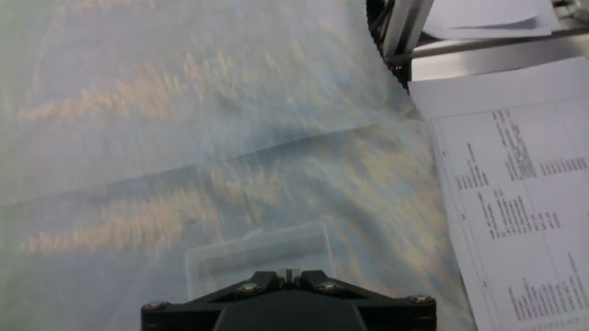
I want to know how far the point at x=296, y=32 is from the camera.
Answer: ~18.3 inches
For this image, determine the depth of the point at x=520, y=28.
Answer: ~18.3 inches
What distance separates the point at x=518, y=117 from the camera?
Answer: ~16.9 inches
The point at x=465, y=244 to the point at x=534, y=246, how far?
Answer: ~2.5 inches
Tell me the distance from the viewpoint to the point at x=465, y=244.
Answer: ~15.1 inches
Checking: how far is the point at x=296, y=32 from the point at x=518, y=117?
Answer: ~9.8 inches
